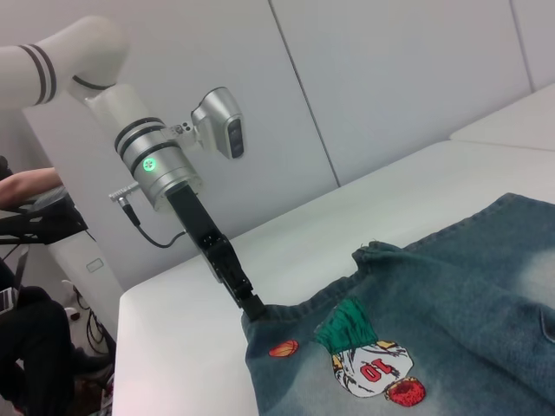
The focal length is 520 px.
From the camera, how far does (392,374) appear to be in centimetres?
38.1

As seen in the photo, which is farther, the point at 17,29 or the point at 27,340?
the point at 27,340

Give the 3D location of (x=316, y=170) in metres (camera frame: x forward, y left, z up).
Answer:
(0.884, -0.055, 0.066)

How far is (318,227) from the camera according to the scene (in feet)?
2.449

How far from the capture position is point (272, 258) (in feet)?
2.311

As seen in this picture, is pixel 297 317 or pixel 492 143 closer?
pixel 297 317

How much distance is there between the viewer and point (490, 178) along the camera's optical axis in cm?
66.3

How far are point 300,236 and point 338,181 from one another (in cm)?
19.3

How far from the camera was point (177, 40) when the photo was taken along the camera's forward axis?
772 millimetres

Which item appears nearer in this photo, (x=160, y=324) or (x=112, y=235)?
(x=160, y=324)

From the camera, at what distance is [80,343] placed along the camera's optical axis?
7.837 feet

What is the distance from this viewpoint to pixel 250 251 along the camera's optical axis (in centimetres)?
76.7

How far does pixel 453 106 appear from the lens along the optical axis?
922 mm

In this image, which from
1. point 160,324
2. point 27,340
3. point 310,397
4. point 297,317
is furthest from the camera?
point 27,340

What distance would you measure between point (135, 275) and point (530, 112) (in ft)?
2.262

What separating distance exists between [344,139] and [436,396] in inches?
23.16

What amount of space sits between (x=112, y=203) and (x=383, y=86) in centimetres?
47.7

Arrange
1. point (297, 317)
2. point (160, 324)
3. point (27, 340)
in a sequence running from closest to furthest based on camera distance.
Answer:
1. point (297, 317)
2. point (160, 324)
3. point (27, 340)

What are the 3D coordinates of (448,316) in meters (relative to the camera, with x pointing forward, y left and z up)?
(0.397, -0.124, -0.081)

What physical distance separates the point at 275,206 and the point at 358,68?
264 mm

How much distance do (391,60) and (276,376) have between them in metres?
0.610

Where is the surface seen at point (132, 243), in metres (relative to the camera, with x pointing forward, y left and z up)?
(0.832, 0.239, -0.055)

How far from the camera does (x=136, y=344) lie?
621 mm
